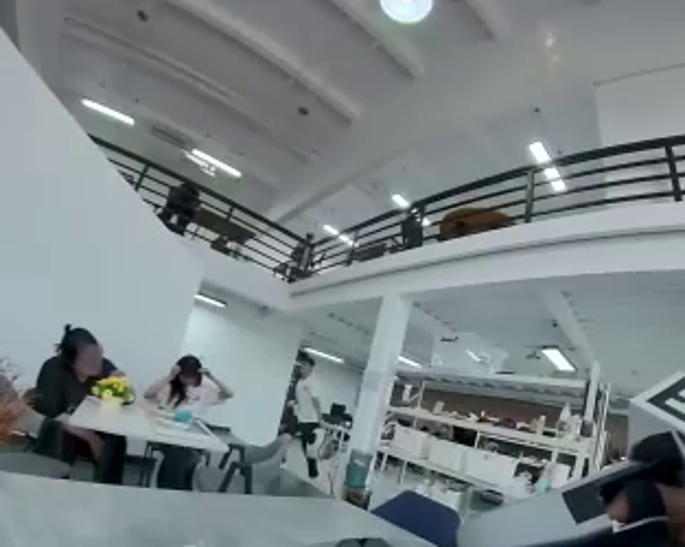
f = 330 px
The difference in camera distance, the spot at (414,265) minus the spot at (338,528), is 2.82 m.
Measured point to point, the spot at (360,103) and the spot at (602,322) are 5.53 m apart.
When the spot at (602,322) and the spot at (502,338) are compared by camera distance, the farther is the spot at (502,338).
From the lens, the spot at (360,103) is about 6.43 m away.
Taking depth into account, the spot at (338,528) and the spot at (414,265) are 3.02 m apart.
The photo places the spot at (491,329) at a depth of 4.73 m.
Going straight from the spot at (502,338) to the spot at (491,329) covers 0.38 m.
